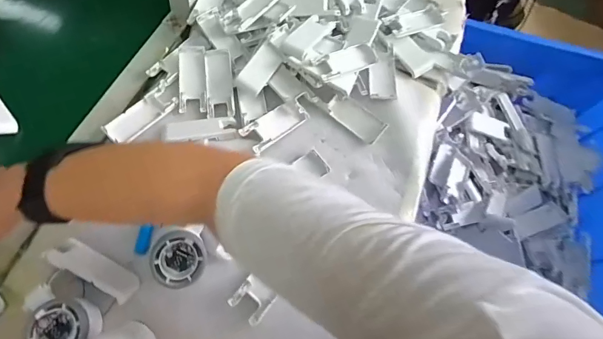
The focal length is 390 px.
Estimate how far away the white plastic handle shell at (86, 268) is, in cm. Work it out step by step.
Edges: (54, 248), (134, 294)
Physical span ≈ 10.3 cm
Apparent span = √((134 − 54)² + (294 − 248)²) = 92 px
Depth = focal length × physical span ÷ apparent span = 390 × 10.3 ÷ 92 = 43.7 cm
